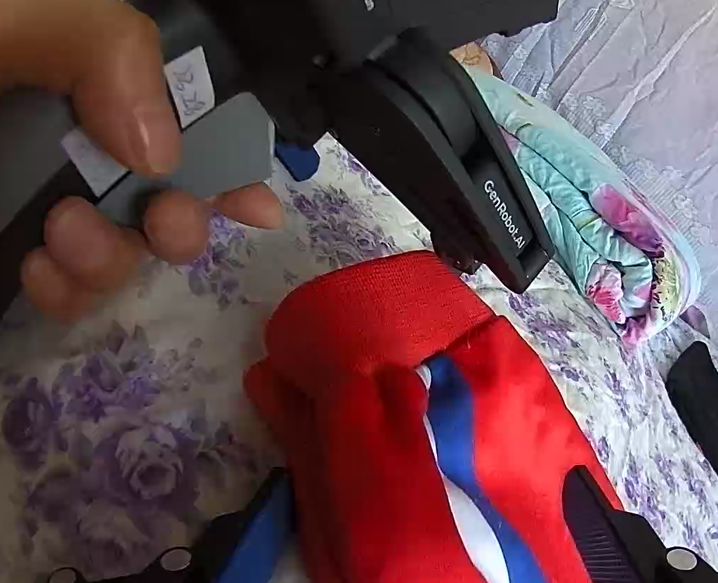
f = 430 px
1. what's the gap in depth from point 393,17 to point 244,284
7.4 cm
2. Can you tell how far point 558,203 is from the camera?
43.7 cm
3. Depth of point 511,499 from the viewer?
13.0 cm
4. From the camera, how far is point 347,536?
8.1 cm
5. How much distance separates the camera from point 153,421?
10.0 cm
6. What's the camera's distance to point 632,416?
29.9 cm
